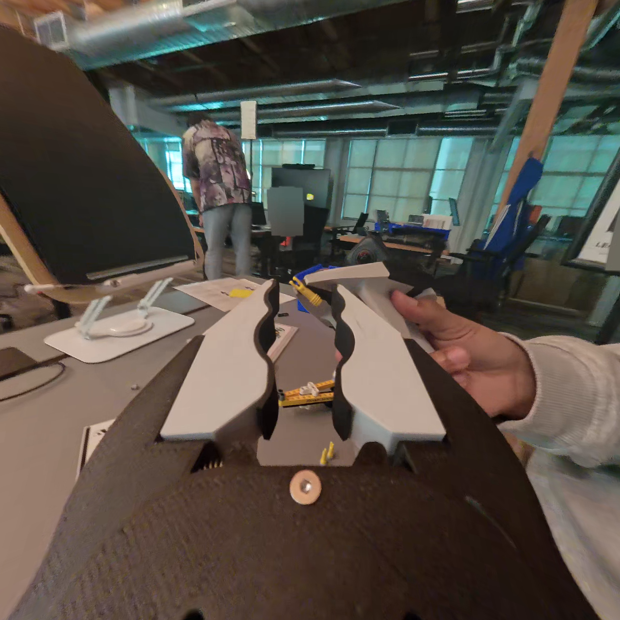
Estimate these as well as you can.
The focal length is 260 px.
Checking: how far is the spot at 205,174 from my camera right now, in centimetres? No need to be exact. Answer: 191 cm
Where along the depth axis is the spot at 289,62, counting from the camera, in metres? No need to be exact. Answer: 4.16 m
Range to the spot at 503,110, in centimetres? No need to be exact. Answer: 438 cm
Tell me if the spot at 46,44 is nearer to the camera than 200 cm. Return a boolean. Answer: false
